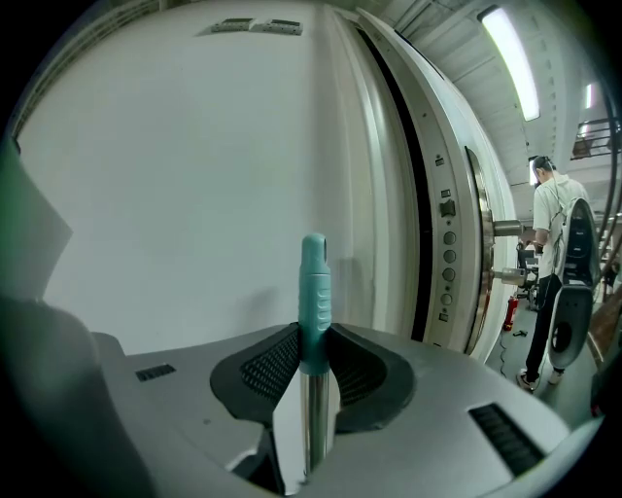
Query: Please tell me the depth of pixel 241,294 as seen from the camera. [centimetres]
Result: 12.6
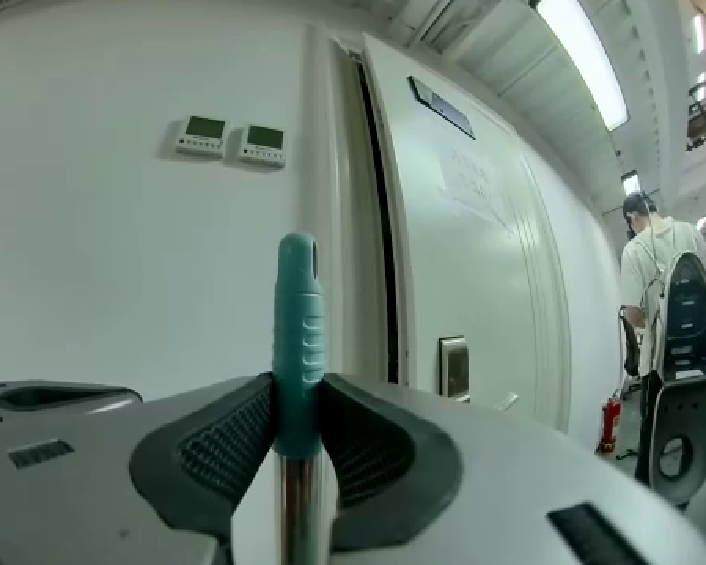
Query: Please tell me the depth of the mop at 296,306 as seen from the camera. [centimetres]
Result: 10.2
